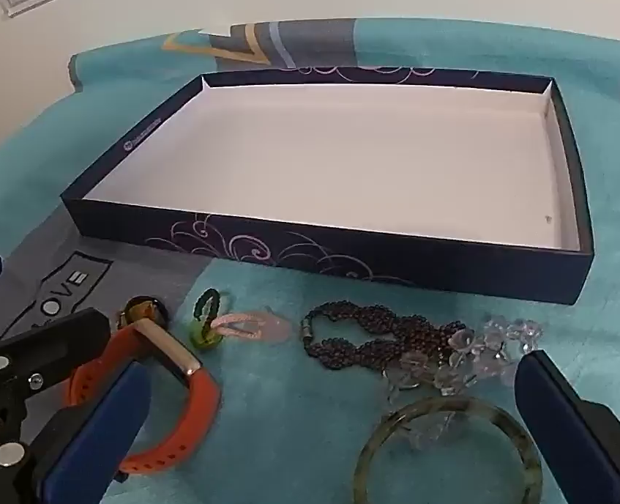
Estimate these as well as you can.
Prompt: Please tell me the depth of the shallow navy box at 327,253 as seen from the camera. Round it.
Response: 20 cm

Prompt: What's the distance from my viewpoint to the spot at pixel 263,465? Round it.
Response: 15 cm

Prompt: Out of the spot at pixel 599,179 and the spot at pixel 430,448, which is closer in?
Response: The spot at pixel 430,448

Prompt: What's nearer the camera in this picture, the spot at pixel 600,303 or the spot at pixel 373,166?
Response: The spot at pixel 600,303

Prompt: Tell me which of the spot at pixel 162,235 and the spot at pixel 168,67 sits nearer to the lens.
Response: The spot at pixel 162,235

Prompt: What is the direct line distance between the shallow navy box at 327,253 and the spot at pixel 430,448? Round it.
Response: 10 cm

